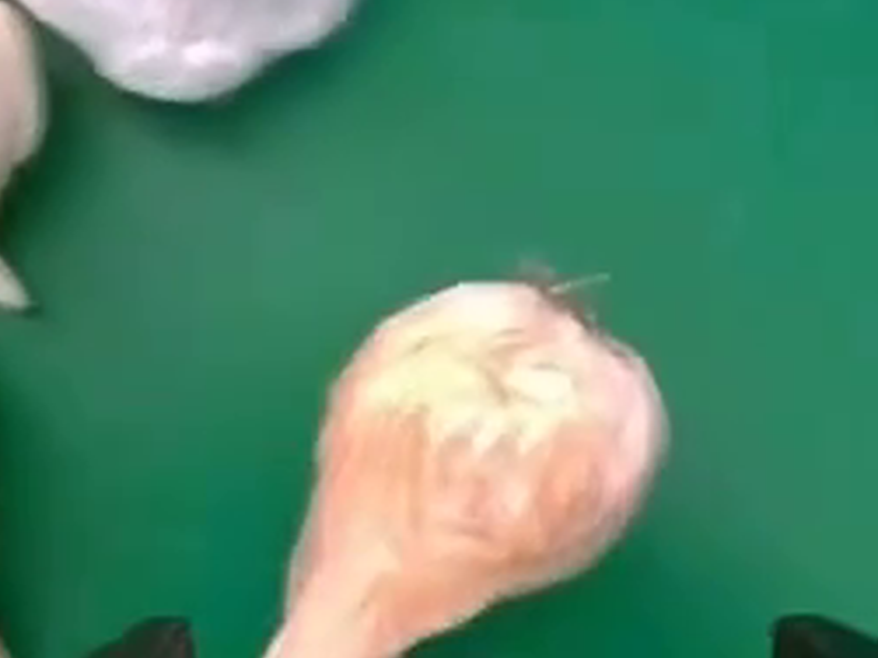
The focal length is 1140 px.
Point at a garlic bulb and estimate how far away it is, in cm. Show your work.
Position in the image: (463, 463)
Edge pixels: (288, 579), (626, 348)
Apparent size = √((626 − 288)² + (579 − 348)²) = 409 px
True size ≈ 5.2 cm
Depth = focal length × true size ÷ apparent size = 1140 × 5.2 ÷ 409 = 14.5 cm
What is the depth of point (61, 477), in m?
0.172
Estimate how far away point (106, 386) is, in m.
0.170
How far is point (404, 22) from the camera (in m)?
0.168
